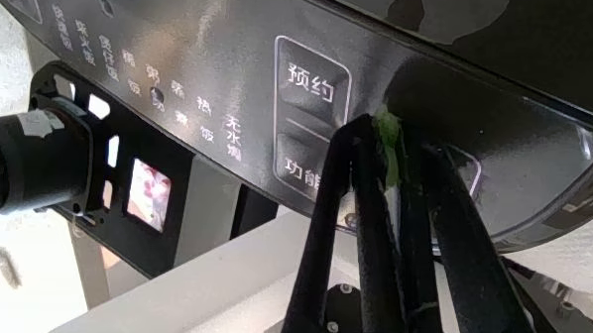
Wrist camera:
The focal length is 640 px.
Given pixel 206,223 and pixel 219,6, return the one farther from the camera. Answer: pixel 206,223
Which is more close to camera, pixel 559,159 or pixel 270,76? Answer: pixel 559,159
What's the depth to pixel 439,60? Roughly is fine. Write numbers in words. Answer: eleven centimetres
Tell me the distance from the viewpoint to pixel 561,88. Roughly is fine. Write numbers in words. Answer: ten centimetres
